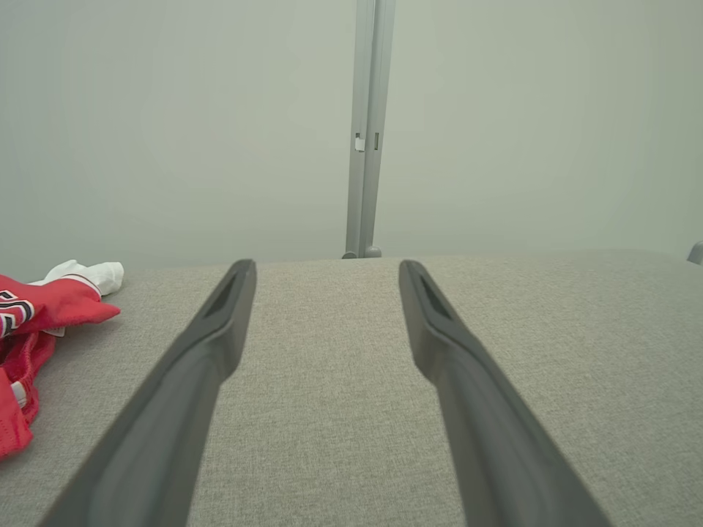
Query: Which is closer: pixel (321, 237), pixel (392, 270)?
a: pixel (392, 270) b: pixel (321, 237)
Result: a
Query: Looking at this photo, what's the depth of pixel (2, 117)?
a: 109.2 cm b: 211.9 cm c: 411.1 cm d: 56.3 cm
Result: d
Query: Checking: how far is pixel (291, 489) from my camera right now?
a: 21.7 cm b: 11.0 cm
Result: a
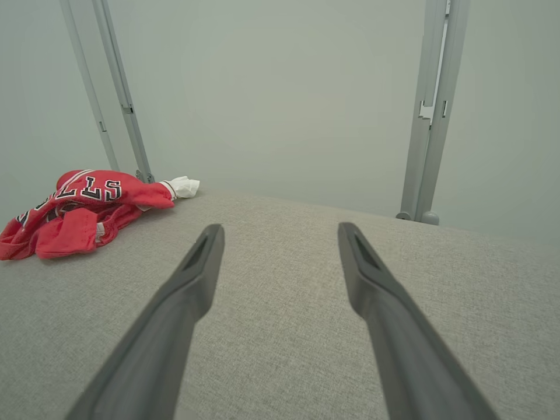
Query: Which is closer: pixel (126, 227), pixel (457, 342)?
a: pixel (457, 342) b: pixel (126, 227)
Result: a
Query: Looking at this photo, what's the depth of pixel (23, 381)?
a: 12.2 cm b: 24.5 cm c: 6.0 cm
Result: b
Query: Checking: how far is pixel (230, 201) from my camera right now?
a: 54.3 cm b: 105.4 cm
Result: a
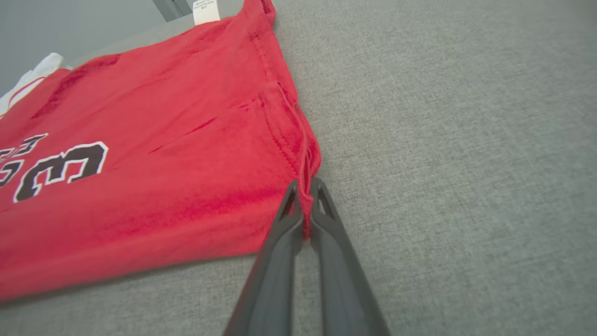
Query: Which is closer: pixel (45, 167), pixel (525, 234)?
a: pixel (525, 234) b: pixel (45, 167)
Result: a
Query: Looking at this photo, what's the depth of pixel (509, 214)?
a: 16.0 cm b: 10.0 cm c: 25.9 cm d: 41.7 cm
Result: b
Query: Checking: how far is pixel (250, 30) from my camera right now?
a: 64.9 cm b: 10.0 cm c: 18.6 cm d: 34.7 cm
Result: c
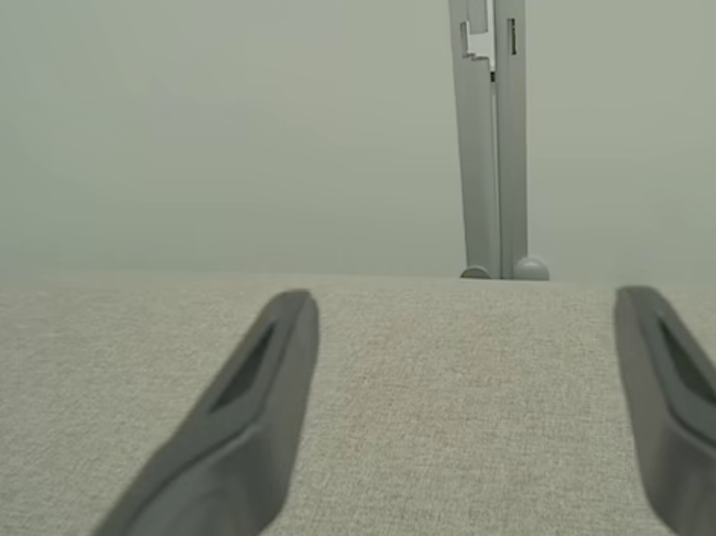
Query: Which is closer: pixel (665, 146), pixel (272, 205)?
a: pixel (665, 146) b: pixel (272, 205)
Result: a
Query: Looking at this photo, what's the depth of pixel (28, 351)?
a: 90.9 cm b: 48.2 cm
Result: b
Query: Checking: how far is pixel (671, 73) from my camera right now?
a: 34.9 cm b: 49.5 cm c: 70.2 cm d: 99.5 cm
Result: c
